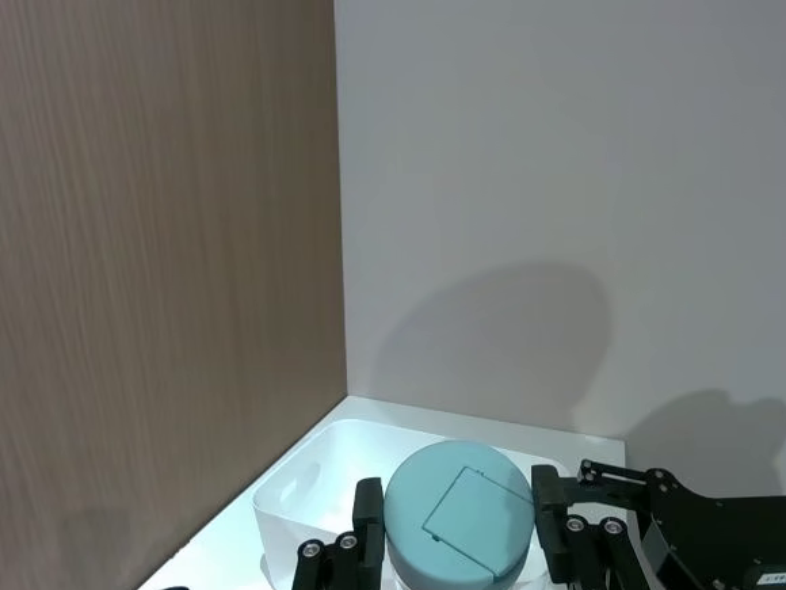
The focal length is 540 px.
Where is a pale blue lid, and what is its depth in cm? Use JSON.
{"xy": [458, 501], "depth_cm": 17.7}
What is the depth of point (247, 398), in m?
0.710
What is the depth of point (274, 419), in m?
0.780
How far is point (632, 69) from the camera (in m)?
0.689
